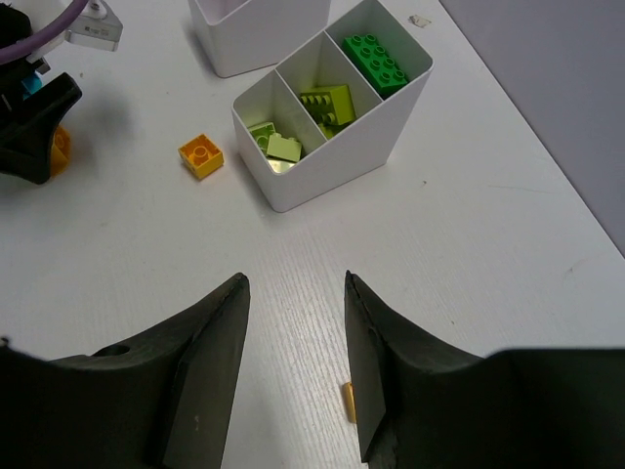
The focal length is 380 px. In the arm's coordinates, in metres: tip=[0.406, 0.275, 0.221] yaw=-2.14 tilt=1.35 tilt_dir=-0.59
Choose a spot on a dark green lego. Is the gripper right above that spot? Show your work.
Dark green lego: at (369, 58)
Spot straight below the gripper: (278, 364)
Error right in the picture ≈ 0.065 m
Error up in the picture ≈ 0.244 m
Picture right, in the arm's axes = (cos(yaw), sin(yaw)) = (cos(-2.14), sin(-2.14)) = (-0.539, -0.842)
Picture up, in the arm's axes = (-sin(yaw), cos(yaw)) = (0.842, -0.539)
Move = error right * picture right + error up * picture up = 0.065 * (-0.539, -0.842) + 0.244 * (0.842, -0.539) = (0.170, -0.186) m
Target = tip + move = (0.406, 0.275) + (0.170, -0.186) = (0.576, 0.089) m
Distance to move = sqrt(0.170^2 + (-0.186)^2) = 0.252 m
Lined up (within 0.02 m)? 0.252 >= 0.02, so no
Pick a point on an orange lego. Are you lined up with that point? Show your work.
Orange lego: at (200, 153)
Spot straight below the gripper: (278, 364)
Error right in the picture ≈ -0.090 m
Error up in the picture ≈ 0.202 m
Picture right, in the arm's axes = (cos(yaw), sin(yaw)) = (cos(-2.14), sin(-2.14)) = (-0.539, -0.842)
Picture up, in the arm's axes = (-sin(yaw), cos(yaw)) = (0.842, -0.539)
Move = error right * picture right + error up * picture up = -0.090 * (-0.539, -0.842) + 0.202 * (0.842, -0.539) = (0.219, -0.033) m
Target = tip + move = (0.406, 0.275) + (0.219, -0.033) = (0.625, 0.242) m
Distance to move = sqrt(0.219^2 + (-0.033)^2) = 0.221 m
Lined up (within 0.02 m)? 0.221 >= 0.02, so no
